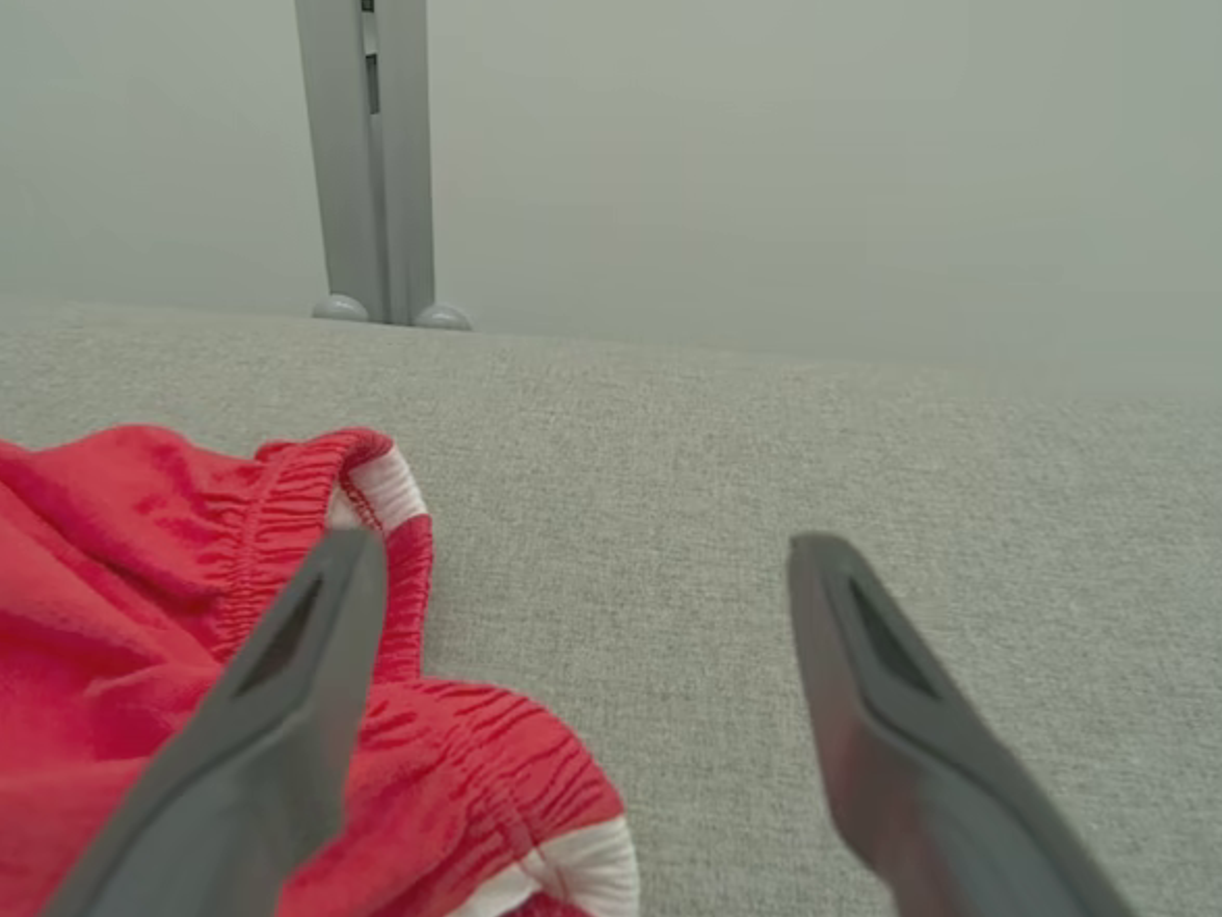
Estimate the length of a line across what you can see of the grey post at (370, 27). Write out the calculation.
True span: about 7.6 cm
Edge pixels: (299, 30), (426, 25)
Apparent span = sqrt((426 - 299)^2 + (30 - 25)^2) = 127 px
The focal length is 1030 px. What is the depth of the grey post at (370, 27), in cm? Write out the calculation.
Distance from the camera = focal length * true span / apparent span = 1030 * 7.6 / 127 = 61.6 cm
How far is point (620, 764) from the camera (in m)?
0.217
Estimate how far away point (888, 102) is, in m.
0.597
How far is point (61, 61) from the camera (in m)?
0.629
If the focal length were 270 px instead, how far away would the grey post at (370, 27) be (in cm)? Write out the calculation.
Distance from the camera = focal length * true span / apparent span = 270 * 7.6 / 127 = 16.2 cm
